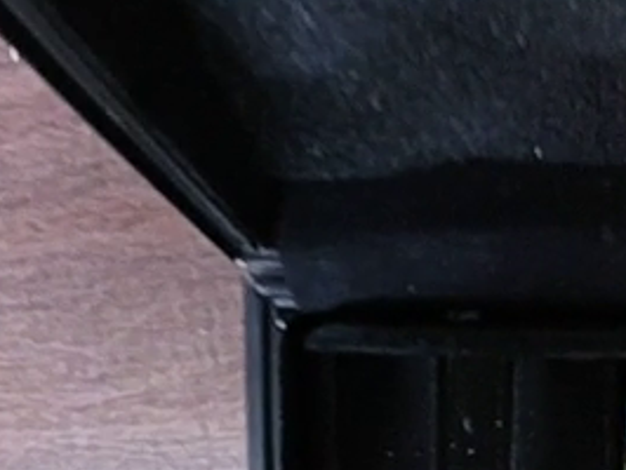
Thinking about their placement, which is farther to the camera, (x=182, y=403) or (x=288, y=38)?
(x=182, y=403)

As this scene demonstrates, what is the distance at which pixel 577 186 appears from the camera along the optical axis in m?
0.09

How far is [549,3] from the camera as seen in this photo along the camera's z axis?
0.234 feet

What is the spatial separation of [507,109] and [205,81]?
34mm

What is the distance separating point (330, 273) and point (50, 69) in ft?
0.17

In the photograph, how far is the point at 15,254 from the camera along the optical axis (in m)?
0.16

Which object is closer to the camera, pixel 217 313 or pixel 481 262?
pixel 481 262

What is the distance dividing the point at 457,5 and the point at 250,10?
0.064ft

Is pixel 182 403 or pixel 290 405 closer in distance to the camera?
pixel 290 405

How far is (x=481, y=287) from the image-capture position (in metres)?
0.10

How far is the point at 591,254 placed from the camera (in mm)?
94

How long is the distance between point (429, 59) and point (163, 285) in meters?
0.09

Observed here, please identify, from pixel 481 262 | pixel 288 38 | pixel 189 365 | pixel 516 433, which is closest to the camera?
pixel 288 38

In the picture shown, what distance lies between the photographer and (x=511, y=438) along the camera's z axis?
0.428ft

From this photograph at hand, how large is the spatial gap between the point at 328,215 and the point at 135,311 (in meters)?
0.07

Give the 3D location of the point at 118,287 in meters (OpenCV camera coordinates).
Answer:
(-0.038, 0.010, 0.154)

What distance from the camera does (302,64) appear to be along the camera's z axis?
8.2 cm

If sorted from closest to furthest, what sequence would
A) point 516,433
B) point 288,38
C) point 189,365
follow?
point 288,38 < point 516,433 < point 189,365

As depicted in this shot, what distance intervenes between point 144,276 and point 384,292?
6.4 cm

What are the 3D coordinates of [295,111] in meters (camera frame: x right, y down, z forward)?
(-0.002, -0.014, 0.089)

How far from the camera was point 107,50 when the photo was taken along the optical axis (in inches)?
2.51

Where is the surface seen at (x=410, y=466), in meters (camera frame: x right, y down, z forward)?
(0.016, 0.040, 0.133)

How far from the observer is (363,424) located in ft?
0.42
